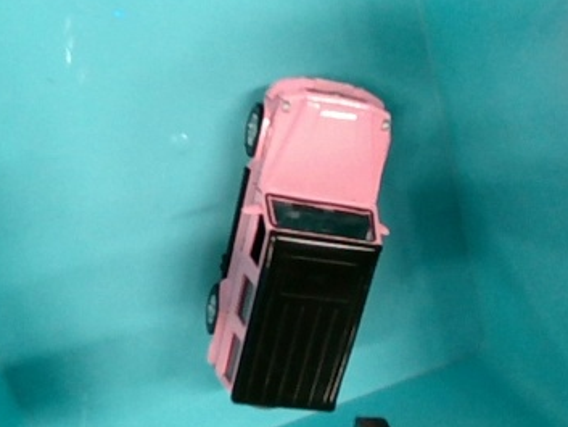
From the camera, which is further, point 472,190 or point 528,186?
point 472,190

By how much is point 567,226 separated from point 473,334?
0.109m

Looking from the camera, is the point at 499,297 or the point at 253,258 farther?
the point at 499,297

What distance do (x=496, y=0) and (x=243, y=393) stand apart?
164 millimetres

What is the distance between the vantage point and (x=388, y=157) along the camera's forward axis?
0.894 feet

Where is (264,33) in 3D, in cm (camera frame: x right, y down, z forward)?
(-0.8, -7.0, 24.2)

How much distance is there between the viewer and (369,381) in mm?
307

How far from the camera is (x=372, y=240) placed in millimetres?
232

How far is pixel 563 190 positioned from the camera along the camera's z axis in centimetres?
21.3

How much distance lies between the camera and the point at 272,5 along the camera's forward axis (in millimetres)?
239

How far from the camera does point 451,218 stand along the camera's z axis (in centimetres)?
29.0

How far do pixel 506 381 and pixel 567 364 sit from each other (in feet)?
0.169

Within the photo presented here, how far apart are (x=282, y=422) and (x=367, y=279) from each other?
0.111 meters

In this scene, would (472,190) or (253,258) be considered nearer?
(253,258)

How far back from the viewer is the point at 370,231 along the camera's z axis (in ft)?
0.770

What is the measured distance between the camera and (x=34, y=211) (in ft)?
0.793

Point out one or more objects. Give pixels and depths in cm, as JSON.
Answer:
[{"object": "jeep", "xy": [303, 247], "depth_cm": 22.4}, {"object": "bin", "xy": [536, 137], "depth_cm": 21.6}]

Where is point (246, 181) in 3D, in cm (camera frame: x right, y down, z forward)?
(-1.5, -1.3, 24.8)
